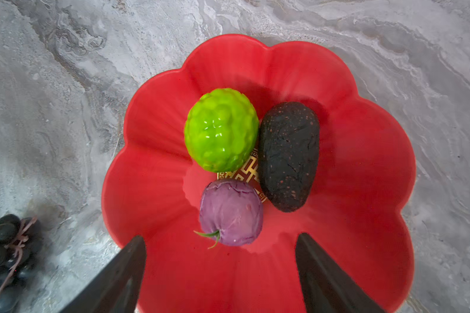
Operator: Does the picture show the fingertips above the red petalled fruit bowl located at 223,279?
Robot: Yes.
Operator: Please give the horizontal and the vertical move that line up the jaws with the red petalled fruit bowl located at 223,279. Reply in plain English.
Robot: The end effector points straight at the red petalled fruit bowl located at 223,279 after shifting 6 mm to the right and 104 mm down.
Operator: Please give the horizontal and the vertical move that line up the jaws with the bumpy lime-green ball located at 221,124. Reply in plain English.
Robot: The end effector points straight at the bumpy lime-green ball located at 221,124 after shifting 4 mm to the right and 23 mm up.
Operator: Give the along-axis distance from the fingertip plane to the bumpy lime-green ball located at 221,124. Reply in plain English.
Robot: In the gripper's forward direction, the gap from the tips to the bumpy lime-green ball located at 221,124 measures 79 mm.
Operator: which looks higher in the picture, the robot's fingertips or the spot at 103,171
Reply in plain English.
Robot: The spot at 103,171 is higher in the picture.
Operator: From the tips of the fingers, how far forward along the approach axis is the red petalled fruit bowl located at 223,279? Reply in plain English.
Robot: The red petalled fruit bowl located at 223,279 lies ahead of the gripper tips, along the gripper axis, by 42 mm.
